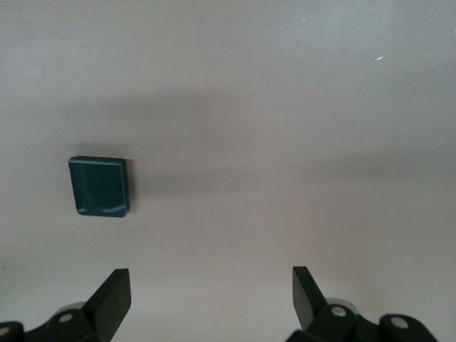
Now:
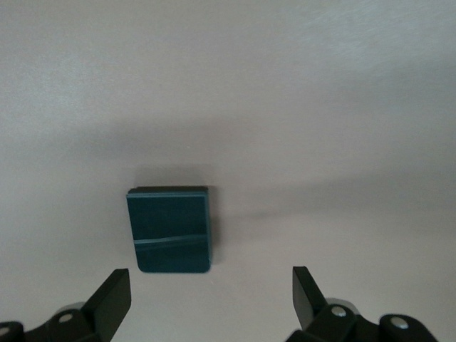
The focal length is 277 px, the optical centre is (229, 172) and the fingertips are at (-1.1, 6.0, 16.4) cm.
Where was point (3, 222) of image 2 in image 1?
out of view
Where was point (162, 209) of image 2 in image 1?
[93, 172]
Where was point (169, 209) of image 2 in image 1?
[98, 173]
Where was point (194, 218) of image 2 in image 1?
[115, 180]
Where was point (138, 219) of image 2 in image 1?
[78, 179]
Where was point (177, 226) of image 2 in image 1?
[104, 185]
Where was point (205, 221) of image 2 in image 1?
[121, 183]
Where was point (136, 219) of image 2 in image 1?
[76, 178]
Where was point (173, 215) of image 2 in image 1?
[101, 177]
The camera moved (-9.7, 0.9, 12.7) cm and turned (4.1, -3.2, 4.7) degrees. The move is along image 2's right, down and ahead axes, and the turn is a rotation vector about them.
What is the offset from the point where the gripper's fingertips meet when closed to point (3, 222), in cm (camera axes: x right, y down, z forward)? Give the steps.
In image 1: out of view, so can't triangulate
Depth by eye ≈ 26.9 cm
Right of the camera ≈ -22.3 cm
Down from the camera ≈ 5.0 cm
Offset = (right, down, depth) - fingertips = (-22.3, 5.0, 26.9) - (-1.1, 6.0, 16.4) = (-21.2, -1.0, 10.5) cm
Would closing now pinch that exact spot? no
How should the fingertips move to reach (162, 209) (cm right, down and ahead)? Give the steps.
In image 1: (93, 172)
Lens distortion: small
Without the rotation = (93, 172) rotated by (-4.1, 3.2, -4.7) degrees = (112, 202)
Parallax in x = 112 - 162 = -50 px
Pixels from centre = 112 - 229 = -117 px
Depth = (focal length * move right - pixels from centre * move ahead) / parallax = (277 * (-9.7) - (-117) * 12.7) / (-50) = (-2686.9 - (-1485.9)) / (-50) = -1201 / (-50) = 24.0 cm
Right of the camera = (x - centre x) * depth / focal length = (162 - 229) * 24.0 / 277 = -5.8 cm
Down from the camera = (y - centre y) * depth / focal length = (209 - 172) * 24.0 / 277 = 3.2 cm
Offset = (right, down, depth) - fingertips = (-5.8, 3.2, 24.0) - (-1.1, 6.0, 16.4) = (-4.7, -2.8, 7.6) cm
Would closing now pinch that exact spot? no
